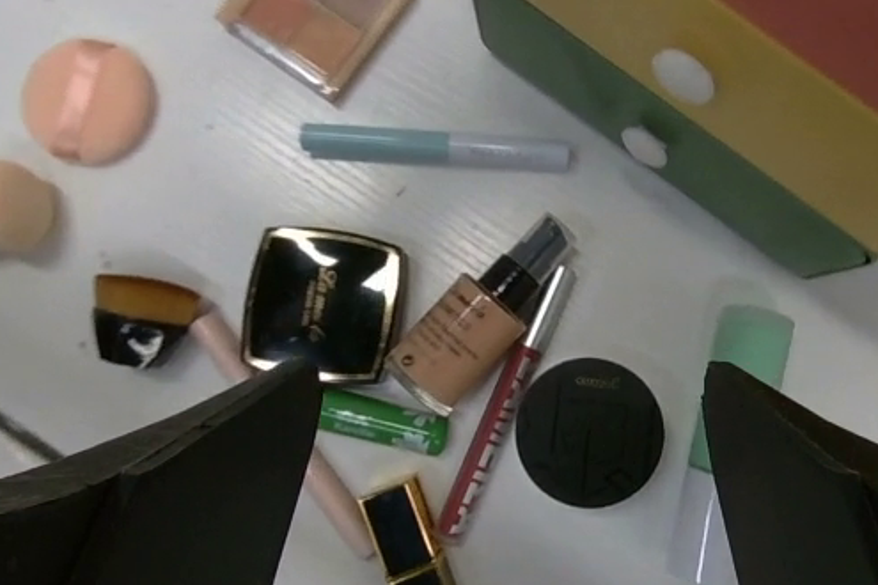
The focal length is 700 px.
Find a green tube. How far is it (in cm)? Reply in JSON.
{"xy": [360, 417], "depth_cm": 29.6}
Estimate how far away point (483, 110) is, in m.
0.327
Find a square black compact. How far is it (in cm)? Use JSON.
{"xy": [325, 289], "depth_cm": 30.1}
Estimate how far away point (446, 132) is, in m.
0.317
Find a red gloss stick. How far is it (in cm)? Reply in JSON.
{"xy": [497, 417], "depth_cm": 30.3}
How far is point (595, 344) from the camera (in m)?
0.316
